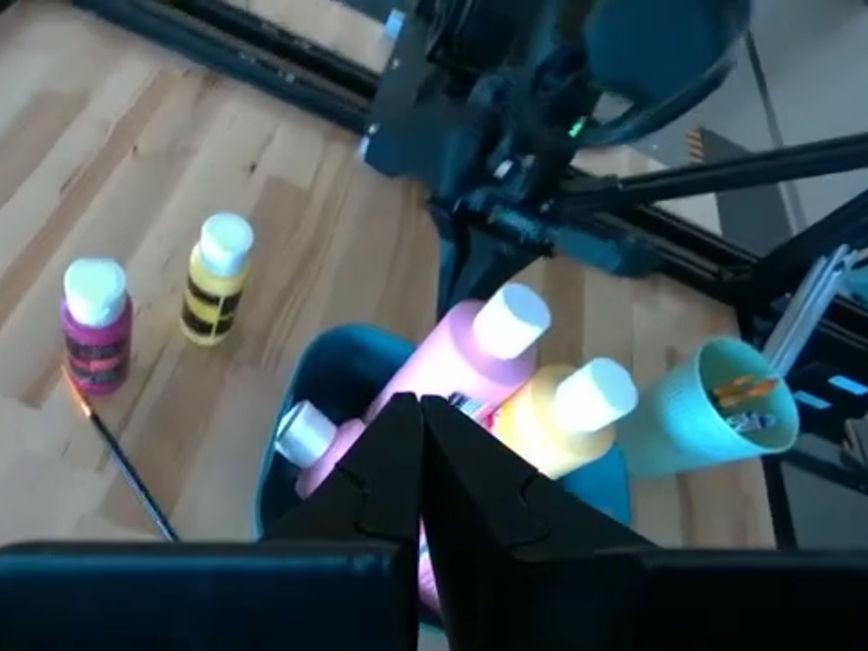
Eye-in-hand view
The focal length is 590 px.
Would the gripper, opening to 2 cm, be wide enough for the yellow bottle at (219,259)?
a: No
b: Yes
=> a
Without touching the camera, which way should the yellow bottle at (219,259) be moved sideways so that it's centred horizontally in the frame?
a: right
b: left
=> a
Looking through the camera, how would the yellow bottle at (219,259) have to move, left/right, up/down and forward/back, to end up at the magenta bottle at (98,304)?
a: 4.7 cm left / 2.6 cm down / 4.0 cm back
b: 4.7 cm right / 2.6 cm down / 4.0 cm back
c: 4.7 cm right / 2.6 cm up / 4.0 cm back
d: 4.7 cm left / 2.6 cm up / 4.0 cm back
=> a
